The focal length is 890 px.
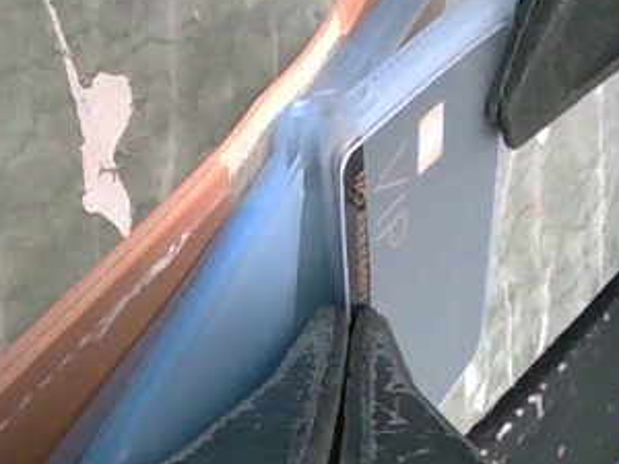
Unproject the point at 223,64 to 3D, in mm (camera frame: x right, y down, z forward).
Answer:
(-18, -37, 200)

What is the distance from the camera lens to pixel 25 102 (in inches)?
6.54

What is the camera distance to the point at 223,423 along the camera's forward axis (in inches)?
3.75

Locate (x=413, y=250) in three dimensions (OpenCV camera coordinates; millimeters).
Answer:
(19, 3, 163)

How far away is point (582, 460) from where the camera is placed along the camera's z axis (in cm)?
32.6

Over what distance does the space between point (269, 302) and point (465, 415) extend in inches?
6.16

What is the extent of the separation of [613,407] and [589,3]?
23.2 centimetres

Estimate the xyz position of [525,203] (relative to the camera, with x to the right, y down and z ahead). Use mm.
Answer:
(74, -10, 297)

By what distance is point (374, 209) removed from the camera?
5.56 inches

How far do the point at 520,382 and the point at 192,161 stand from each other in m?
0.158

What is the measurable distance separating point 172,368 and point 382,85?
52mm

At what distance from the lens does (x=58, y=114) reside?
0.560ft

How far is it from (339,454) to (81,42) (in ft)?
0.373

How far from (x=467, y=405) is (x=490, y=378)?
0.015 meters

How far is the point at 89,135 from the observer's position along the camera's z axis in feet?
0.576

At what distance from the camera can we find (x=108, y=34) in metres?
0.178

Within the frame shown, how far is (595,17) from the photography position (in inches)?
6.26

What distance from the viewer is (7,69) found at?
0.164 meters
